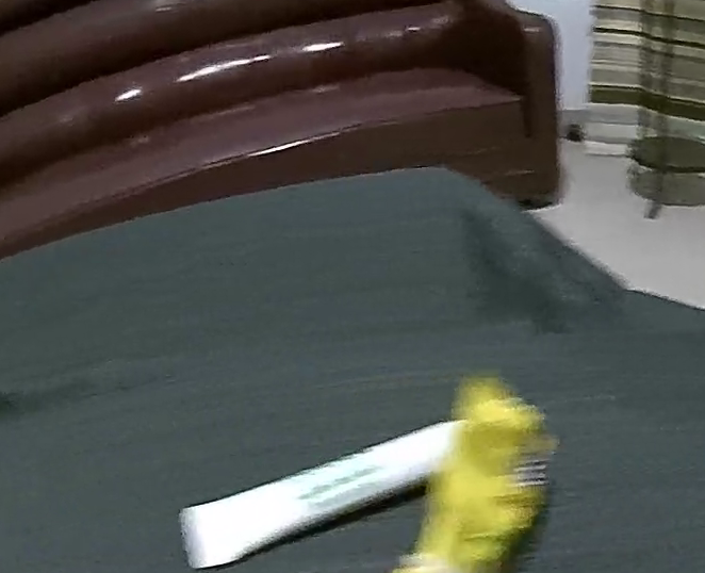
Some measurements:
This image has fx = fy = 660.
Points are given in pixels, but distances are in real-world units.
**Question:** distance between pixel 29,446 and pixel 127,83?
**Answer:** It's about 1.80 metres.

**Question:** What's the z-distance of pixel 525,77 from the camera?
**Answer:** Roughly 1.59 metres from the viewpoint.

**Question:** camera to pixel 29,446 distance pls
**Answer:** It's about 0.26 metres away.

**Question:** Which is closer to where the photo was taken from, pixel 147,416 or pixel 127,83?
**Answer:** Pixel 147,416 sits closer.

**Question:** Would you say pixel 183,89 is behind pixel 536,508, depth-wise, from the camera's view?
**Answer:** yes

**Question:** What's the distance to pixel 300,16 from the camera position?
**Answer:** The camera is 1.92 metres from pixel 300,16.

